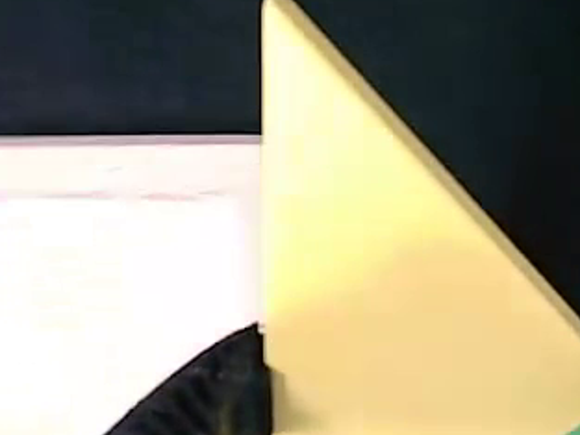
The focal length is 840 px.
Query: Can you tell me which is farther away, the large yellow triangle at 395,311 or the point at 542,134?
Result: Of the pair the large yellow triangle at 395,311 and the point at 542,134, the one farther out is the point at 542,134.
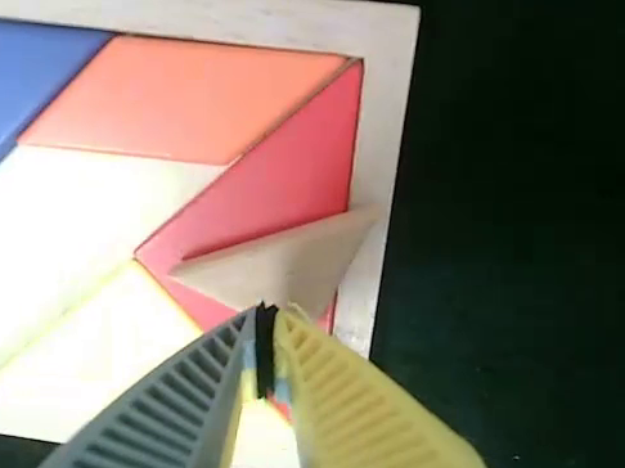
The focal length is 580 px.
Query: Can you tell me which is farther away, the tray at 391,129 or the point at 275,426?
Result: Of the pair the tray at 391,129 and the point at 275,426, the one farther out is the point at 275,426.
